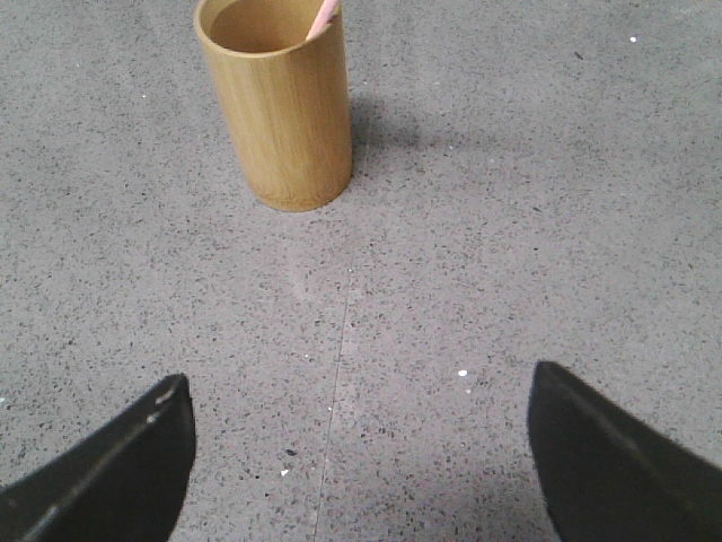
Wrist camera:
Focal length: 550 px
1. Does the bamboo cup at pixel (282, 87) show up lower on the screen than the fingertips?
No.
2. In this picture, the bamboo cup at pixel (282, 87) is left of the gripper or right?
Left.
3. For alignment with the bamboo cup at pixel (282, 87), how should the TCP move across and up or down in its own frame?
4.1cm to the left, then 5.3cm up.
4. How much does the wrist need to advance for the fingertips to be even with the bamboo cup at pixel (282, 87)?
20.9cm.
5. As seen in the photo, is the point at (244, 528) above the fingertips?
No.
